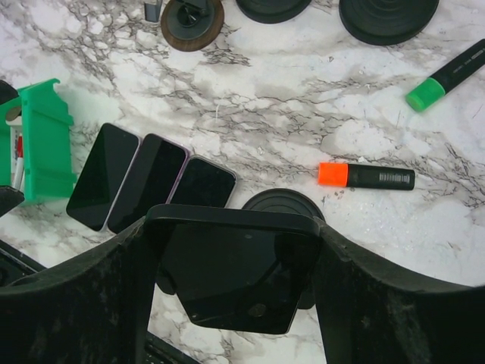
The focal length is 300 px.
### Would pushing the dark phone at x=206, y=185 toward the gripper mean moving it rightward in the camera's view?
yes

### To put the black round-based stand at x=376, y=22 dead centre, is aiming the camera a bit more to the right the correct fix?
yes

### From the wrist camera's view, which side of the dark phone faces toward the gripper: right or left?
right

